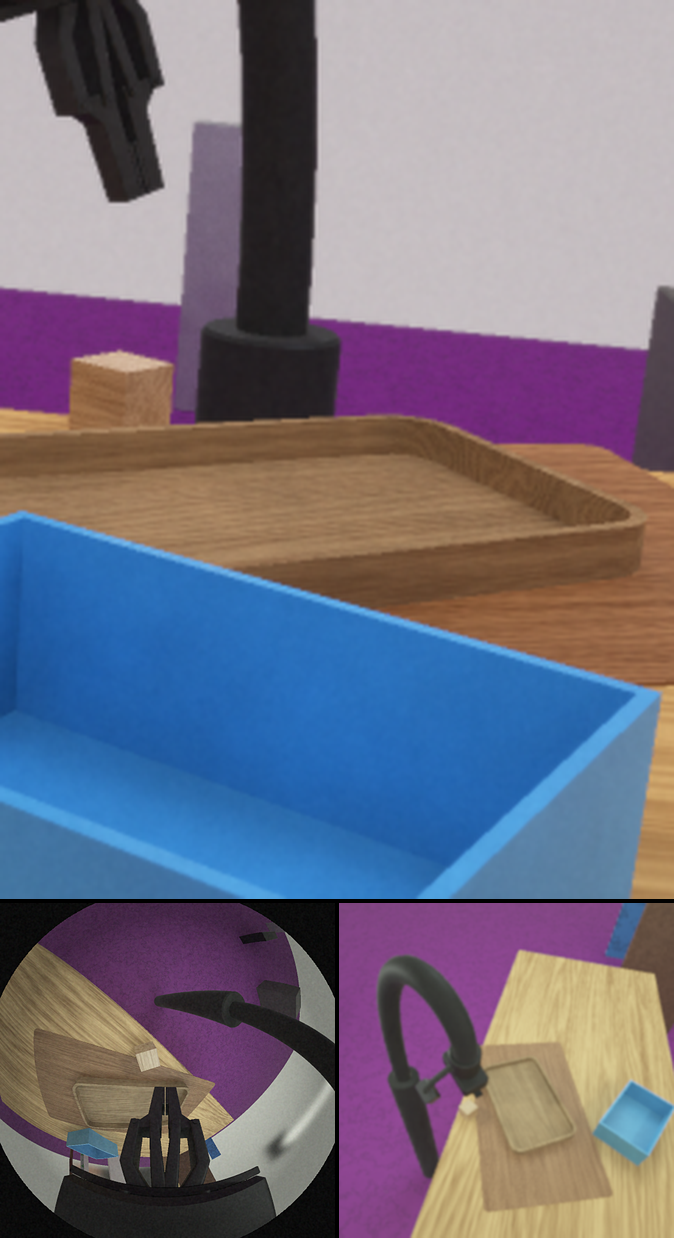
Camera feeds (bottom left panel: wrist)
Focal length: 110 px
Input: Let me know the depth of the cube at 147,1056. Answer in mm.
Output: 187mm
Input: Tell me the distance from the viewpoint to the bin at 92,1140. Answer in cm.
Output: 28.0cm
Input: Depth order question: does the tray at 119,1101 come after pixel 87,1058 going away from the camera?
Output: yes
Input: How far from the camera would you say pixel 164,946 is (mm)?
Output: 479mm
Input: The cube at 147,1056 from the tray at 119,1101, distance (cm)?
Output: 15.9cm
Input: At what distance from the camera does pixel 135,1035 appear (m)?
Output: 0.196m
